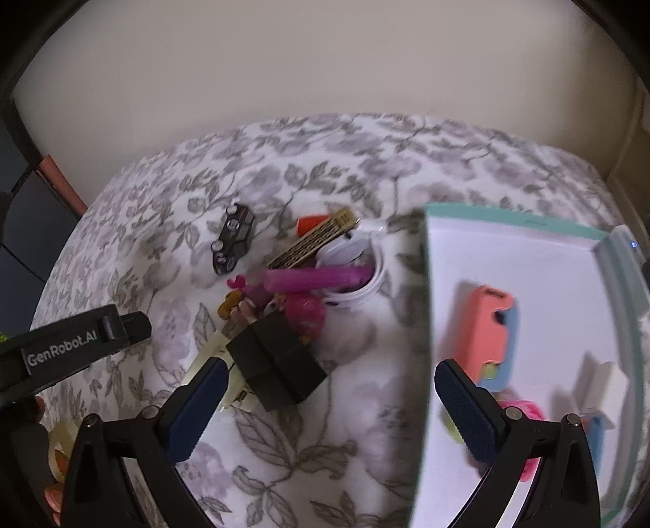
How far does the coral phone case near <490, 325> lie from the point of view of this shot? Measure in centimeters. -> 13.4cm
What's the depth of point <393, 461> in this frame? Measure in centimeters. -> 12.6cm
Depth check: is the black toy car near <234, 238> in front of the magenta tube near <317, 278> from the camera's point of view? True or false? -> False
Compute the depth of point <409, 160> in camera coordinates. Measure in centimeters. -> 25.3cm
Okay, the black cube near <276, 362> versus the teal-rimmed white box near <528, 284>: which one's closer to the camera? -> The black cube
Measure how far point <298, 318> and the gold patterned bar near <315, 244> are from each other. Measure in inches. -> 2.4in
